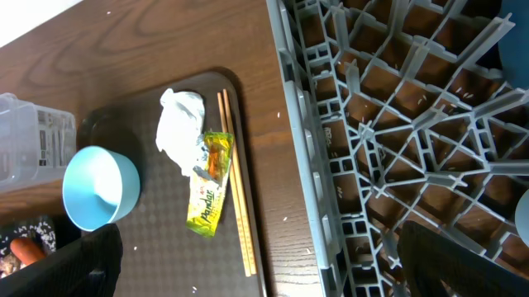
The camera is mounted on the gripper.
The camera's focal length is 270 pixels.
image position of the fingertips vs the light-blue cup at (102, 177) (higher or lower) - lower
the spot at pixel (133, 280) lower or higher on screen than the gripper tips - lower
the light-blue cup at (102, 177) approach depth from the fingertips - 0.292 meters
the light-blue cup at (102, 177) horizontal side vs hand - left
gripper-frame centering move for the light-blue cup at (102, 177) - 0.256 meters to the left; 0.149 meters down
